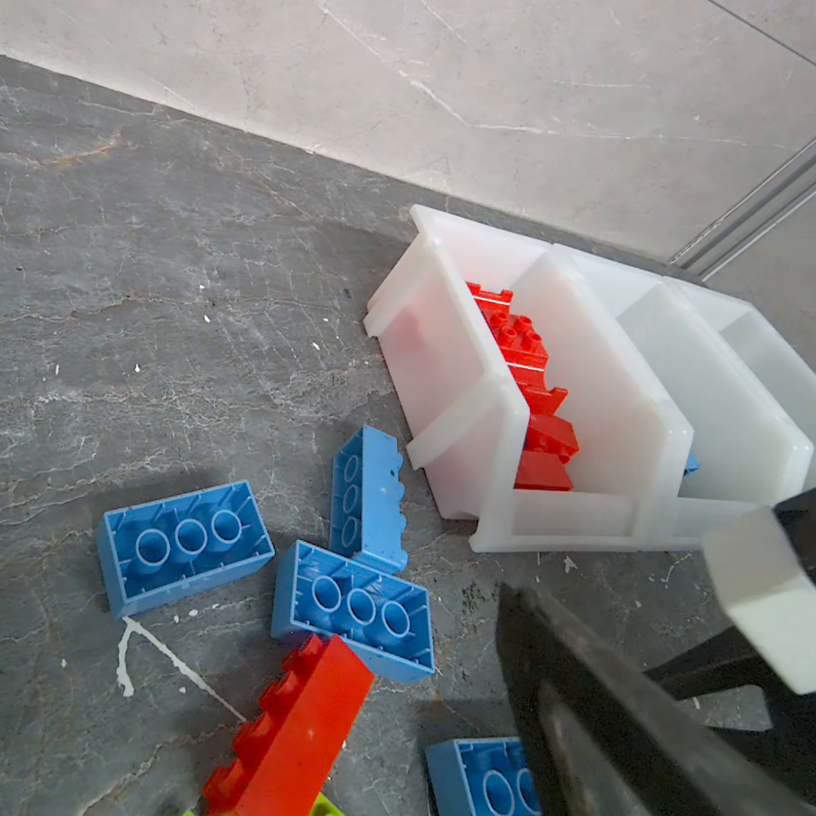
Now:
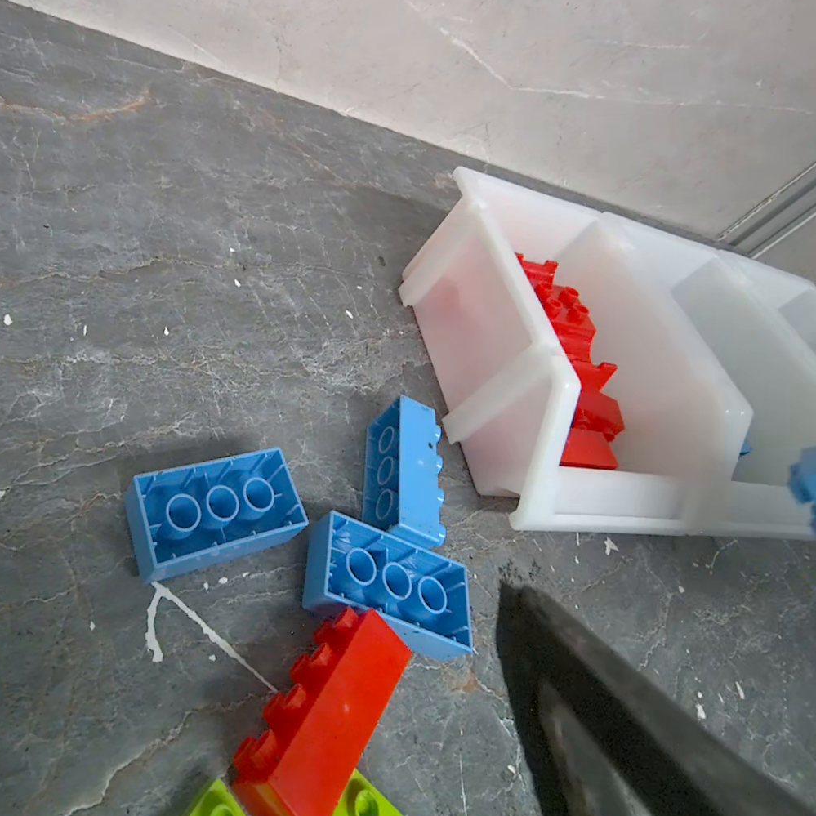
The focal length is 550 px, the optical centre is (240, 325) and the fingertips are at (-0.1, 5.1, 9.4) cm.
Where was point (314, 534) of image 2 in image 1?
[281, 564]
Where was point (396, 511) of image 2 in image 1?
[360, 538]
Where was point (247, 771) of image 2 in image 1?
[216, 800]
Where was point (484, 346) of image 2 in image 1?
[443, 375]
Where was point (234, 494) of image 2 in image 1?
[203, 527]
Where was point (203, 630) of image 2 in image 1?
[174, 663]
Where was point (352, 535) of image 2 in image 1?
[318, 563]
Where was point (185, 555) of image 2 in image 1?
[155, 588]
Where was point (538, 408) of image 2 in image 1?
[492, 434]
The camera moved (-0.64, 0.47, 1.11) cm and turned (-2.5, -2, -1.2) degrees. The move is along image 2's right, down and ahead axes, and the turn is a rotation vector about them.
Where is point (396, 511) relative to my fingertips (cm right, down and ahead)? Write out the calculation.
Same point in image 1: (360, 538)
Lens distortion: small
With the camera's turn undone = (360, 538) rotated by (2.5, 2, 1.2) degrees = (374, 515)
Parallax in x = 374 − 396 = -22 px
Pixels from centre = 374 − 240 = 134 px
Depth = (focal length × move right − pixels from centre × move ahead) ÷ parallax = (550 × (-0.64) − 134 × 1.11) ÷ (-22) = (-352 − 148.74) ÷ (-22) = -500.74 ÷ (-22) = 22.8 cm
Right of the camera ≈ 6.5 cm
Down from the camera ≈ 7.3 cm
From the fingertips = (right, down, depth) − fingertips = (6.5, 7.3, 22.8) − (-0.1, 5.1, 9.4) = (6.6, 2.2, 13.4) cm
Between the fingers? no
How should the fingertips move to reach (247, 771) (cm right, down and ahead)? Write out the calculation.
Same point in image 1: (216, 800)
Lens distortion: small
With the camera's turn undone = (216, 800) rotated by (2.5, 2, 1.2) degrees = (226, 759)
Parallax in x = 226 − 247 = -21 px
Pixels from centre = 226 − 240 = -14 px
Depth = (focal length × move right − pixels from centre × move ahead) ÷ parallax = (550 × (-0.64) − (-14) × 1.11) ÷ (-21) = (-352 − (-15.54)) ÷ (-21) = -336.46 ÷ (-21) = 16.0 cm
Right of the camera ≈ 0.2 cm
Down from the camera ≈ 12.2 cm
From the fingertips = (right, down, depth) − fingertips = (0.2, 12.2, 16.0) − (-0.1, 5.1, 9.4) = (0.3, 7.1, 6.6) cm
Between the fingers? no
